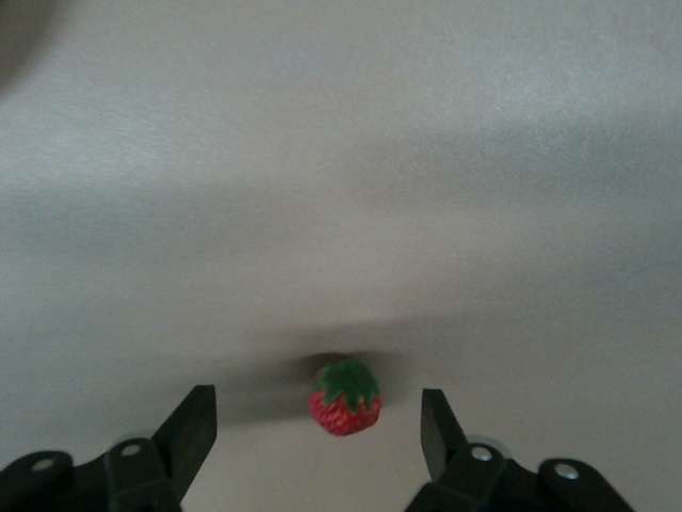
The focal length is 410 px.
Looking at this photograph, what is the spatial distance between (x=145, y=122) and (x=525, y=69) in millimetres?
154

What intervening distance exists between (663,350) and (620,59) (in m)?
0.133

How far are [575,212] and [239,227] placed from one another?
145mm

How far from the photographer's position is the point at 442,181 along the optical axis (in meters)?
0.173

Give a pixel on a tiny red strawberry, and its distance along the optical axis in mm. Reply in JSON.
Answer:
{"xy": [345, 397], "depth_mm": 173}

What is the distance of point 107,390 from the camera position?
19.3cm

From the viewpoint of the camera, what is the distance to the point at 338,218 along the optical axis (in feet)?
0.576

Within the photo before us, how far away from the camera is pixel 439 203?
17.5cm

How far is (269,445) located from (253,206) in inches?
4.59

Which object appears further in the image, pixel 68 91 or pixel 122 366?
pixel 122 366

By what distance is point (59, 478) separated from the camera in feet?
0.325

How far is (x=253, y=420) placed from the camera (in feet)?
0.650

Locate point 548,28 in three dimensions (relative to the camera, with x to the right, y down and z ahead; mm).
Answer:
(80, -91, 160)

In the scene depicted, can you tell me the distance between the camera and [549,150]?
0.561 ft

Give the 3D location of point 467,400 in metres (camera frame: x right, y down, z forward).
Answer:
(0.059, 0.067, 0.198)

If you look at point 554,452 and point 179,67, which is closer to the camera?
point 179,67

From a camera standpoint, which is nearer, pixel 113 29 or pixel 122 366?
pixel 113 29

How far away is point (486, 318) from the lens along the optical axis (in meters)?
0.188
